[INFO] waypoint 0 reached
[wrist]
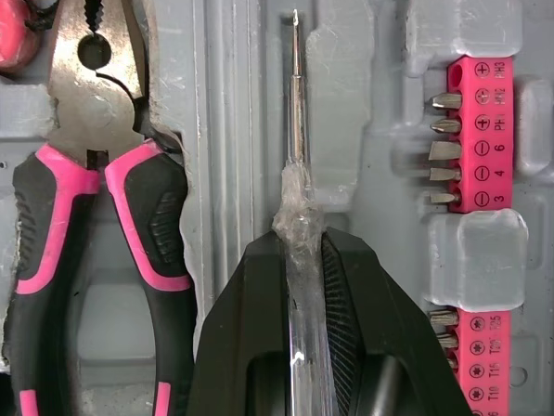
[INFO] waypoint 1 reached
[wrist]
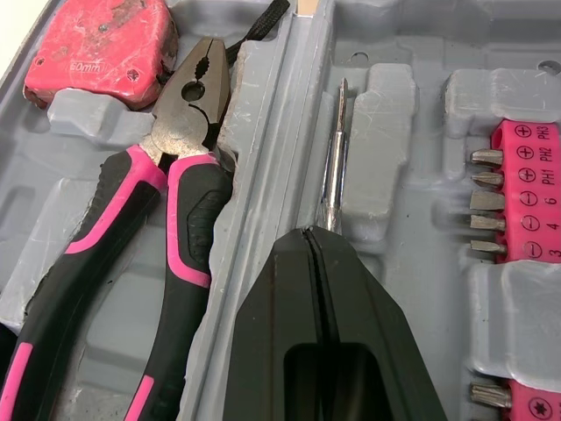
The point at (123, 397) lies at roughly 103 millimeters from the camera.
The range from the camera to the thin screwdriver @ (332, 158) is 116 millimeters.
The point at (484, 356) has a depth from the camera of 87 millimeters.
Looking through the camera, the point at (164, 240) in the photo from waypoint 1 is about 122 millimeters away.
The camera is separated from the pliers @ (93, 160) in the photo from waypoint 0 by 108 millimeters.
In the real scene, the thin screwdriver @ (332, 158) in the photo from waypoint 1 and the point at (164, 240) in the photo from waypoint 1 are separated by 66 millimeters, point to point.
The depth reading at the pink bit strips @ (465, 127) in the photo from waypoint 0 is 109 millimeters.
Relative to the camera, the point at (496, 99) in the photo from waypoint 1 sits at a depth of 112 millimeters.
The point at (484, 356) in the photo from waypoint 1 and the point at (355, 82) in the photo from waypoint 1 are 100 millimeters apart.
